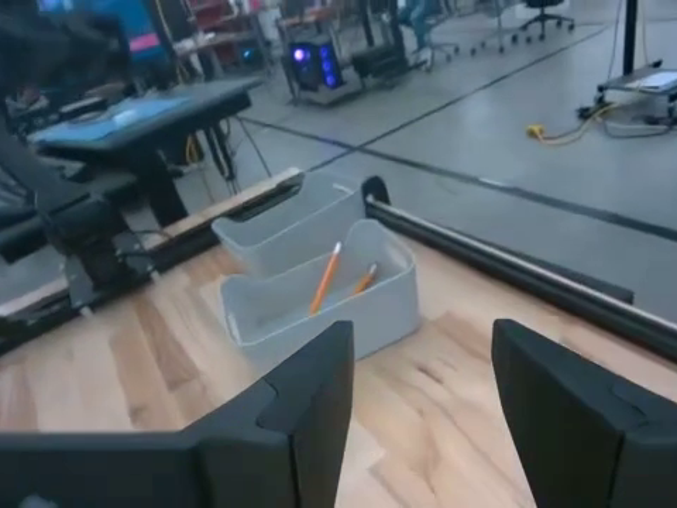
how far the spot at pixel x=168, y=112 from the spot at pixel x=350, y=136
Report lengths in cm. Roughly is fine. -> 290cm.
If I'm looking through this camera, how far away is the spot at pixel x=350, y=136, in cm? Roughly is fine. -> 393cm.
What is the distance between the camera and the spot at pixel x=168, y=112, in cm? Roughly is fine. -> 116cm.
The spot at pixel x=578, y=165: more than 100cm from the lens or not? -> Yep.
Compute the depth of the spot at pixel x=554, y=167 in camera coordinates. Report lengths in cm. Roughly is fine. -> 255cm.
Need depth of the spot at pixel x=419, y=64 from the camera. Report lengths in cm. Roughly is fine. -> 513cm.
